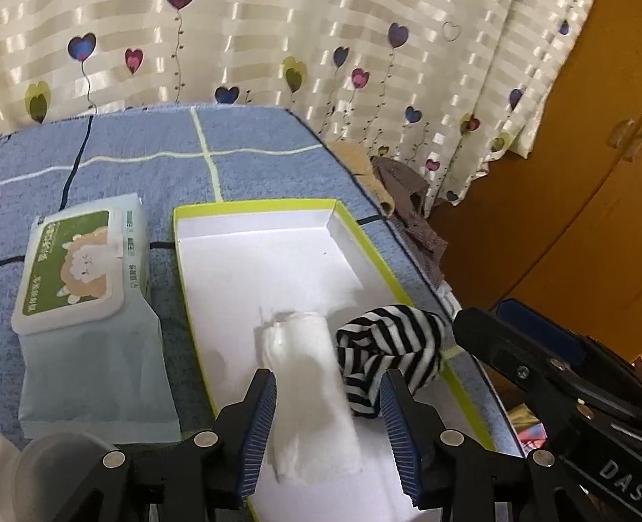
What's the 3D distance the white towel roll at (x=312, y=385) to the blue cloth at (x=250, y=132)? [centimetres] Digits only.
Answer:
37.3
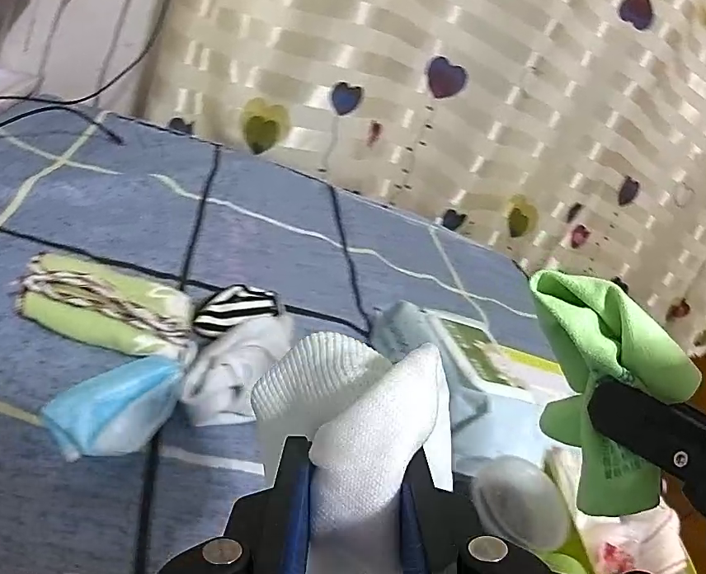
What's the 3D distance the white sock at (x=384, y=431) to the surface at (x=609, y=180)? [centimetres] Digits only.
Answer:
94.0
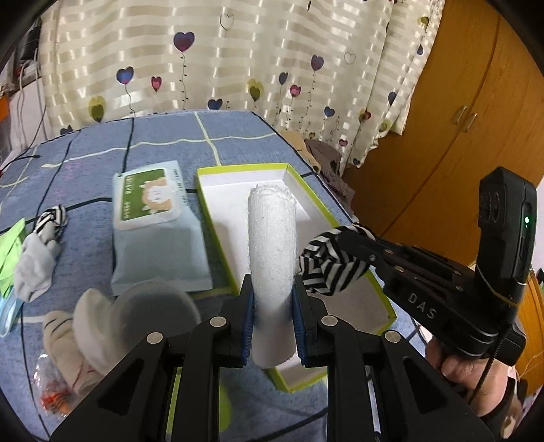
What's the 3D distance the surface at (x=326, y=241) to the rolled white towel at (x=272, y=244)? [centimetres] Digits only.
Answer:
9.9
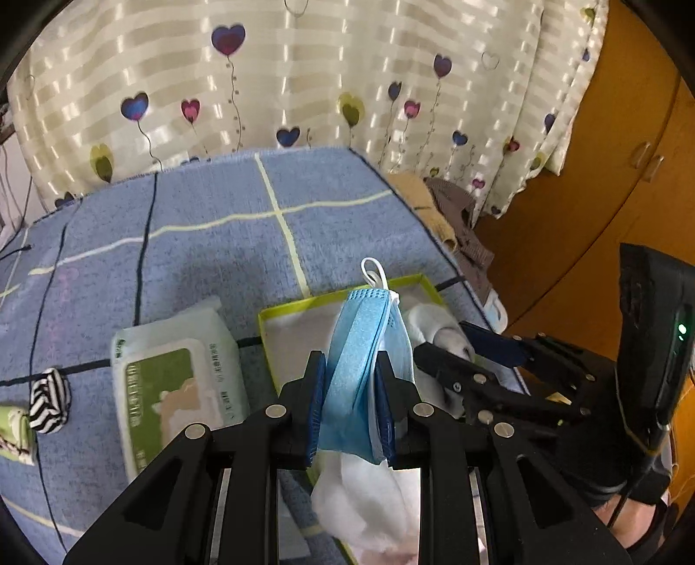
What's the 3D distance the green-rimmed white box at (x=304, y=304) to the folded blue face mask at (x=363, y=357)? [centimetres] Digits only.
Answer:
10.0
